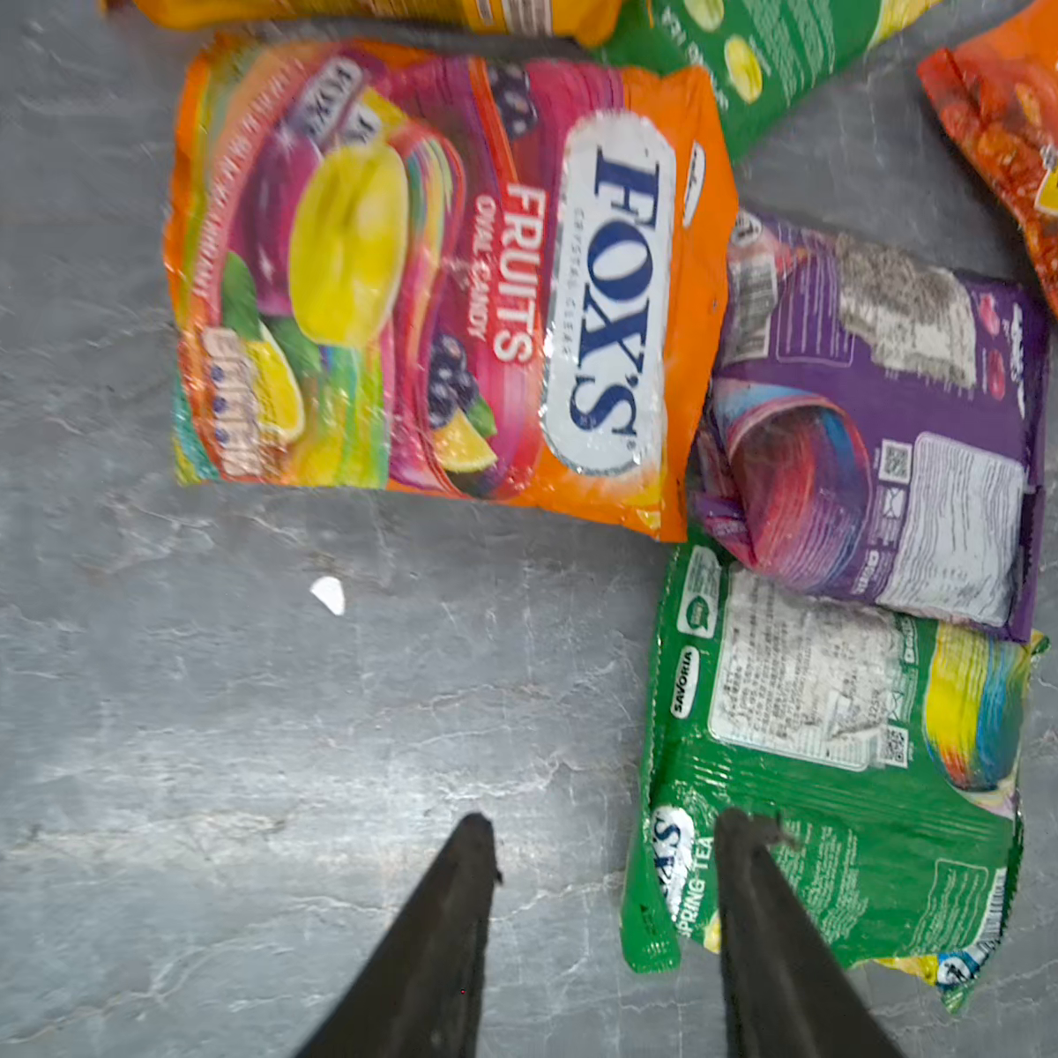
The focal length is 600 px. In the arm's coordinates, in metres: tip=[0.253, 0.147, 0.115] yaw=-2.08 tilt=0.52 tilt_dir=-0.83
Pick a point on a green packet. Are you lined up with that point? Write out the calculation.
Green packet: at (840, 718)
Where the gripper would land: (535, 673)
Error right in the image ≈ 0.102 m
Error up in the image ≈ -0.013 m
Image right, in the arm's axes = (cos(yaw), sin(yaw)) = (cos(-2.08), sin(-2.08)) = (-0.487, -0.873)
Image up, in the arm's axes = (-sin(yaw), cos(yaw)) = (0.873, -0.487)
Move = error right × image right + error up × image up = 0.102 × (-0.487, -0.873) + (-0.013) × (0.873, -0.487) = (-0.061, -0.083) m
Target = tip + move = (0.253, 0.147) + (-0.061, -0.083) = (0.192, 0.064) m
Length of the move = √((-0.061)² + (-0.083)²) = 0.103 m
Lined up (within 0.02 m)? 0.103 ≥ 0.02, so no
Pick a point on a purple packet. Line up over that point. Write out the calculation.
Purple packet: at (870, 438)
Where the gripper would land: (535, 673)
Error right in the image ≈ 0.103 m
Error up in the image ≈ 0.075 m
Image right, in the arm's axes = (cos(yaw), sin(yaw)) = (cos(-2.08), sin(-2.08)) = (-0.487, -0.873)
Image up, in the arm's axes = (-sin(yaw), cos(yaw)) = (0.873, -0.487)
Move = error right × image right + error up × image up = 0.103 × (-0.487, -0.873) + 0.075 × (0.873, -0.487) = (0.015, -0.126) m
Target = tip + move = (0.253, 0.147) + (0.015, -0.126) = (0.268, 0.021) m
Length of the move = √(0.015² + (-0.126)²) = 0.127 m
Already lined up (within 0.02 m)? 0.127 ≥ 0.02, so no
